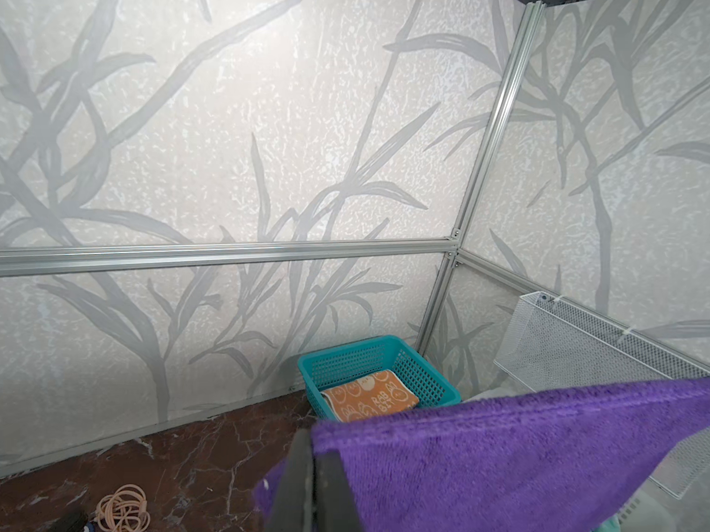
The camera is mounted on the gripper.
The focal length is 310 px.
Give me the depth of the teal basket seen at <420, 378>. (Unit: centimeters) 89.9 centimeters, roughly.
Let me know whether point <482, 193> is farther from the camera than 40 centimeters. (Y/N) Y
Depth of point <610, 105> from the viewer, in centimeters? The camera is 72.3 centimeters from point <610, 105>.
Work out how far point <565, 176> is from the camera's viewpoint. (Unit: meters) Looks like 0.791 meters.
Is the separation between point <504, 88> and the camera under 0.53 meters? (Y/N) N
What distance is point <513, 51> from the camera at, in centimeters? About 83.5 centimeters.
